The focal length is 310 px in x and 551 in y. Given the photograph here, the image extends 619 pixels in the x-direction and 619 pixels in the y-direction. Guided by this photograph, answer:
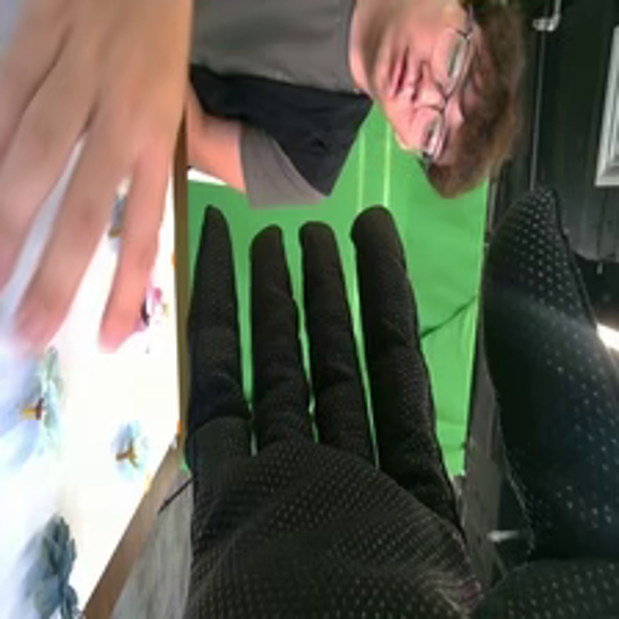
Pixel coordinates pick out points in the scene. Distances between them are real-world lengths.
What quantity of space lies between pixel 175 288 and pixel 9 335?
0.782 feet

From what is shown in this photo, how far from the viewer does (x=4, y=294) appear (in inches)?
7.26

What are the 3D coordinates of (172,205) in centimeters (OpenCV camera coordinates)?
(-18.4, -7.5, 41.0)

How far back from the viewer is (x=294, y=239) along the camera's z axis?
4.582 feet

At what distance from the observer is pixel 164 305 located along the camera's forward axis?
1.189ft

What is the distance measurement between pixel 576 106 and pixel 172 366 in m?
2.612

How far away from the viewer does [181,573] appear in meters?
2.264

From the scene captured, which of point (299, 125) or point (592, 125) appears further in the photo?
point (592, 125)

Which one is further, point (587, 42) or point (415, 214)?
point (587, 42)

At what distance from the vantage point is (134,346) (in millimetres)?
322

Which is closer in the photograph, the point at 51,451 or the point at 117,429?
the point at 51,451

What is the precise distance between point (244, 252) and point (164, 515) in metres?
1.315

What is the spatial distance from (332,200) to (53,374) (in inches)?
48.40

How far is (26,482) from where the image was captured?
0.654 ft

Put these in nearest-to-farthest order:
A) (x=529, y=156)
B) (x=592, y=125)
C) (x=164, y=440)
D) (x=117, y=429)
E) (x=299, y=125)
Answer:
(x=117, y=429), (x=164, y=440), (x=299, y=125), (x=592, y=125), (x=529, y=156)

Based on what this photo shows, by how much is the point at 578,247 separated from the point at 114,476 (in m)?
2.536

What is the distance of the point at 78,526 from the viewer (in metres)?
0.246

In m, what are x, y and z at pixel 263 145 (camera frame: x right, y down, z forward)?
(-0.102, -0.192, 0.657)

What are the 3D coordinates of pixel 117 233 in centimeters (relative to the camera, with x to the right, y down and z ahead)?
(-18.3, -3.9, 29.1)

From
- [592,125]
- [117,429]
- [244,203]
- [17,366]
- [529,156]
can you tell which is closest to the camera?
[17,366]

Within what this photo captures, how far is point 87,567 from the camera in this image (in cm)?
25.5

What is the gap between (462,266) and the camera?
1.423 meters

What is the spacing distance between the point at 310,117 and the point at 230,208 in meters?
0.847
